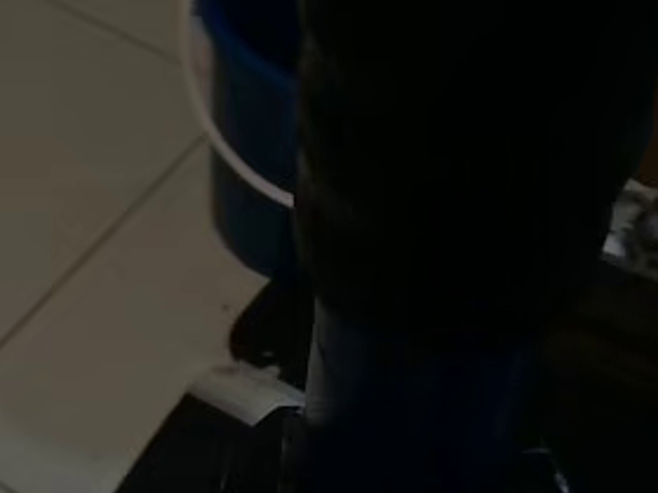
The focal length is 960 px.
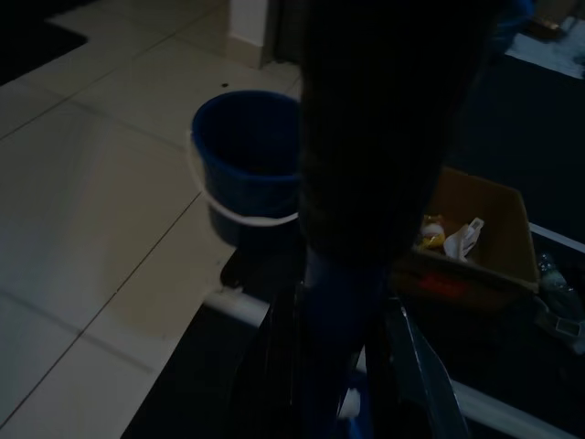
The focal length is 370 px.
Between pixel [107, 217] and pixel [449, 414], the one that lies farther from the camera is pixel [107, 217].
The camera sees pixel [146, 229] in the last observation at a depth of 89cm.
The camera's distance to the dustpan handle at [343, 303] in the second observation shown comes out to 7cm.
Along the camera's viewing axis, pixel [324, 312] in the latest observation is 8cm out.
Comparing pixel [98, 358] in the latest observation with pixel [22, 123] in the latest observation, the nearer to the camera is pixel [98, 358] in the latest observation.
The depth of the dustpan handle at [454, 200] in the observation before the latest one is 6cm.
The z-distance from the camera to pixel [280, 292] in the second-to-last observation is 98cm.
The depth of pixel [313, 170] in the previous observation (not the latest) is 7cm.
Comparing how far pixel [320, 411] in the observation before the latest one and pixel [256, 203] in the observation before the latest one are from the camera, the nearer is pixel [320, 411] in the observation before the latest one.
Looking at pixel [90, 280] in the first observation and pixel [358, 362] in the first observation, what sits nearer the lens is pixel [358, 362] in the first observation.
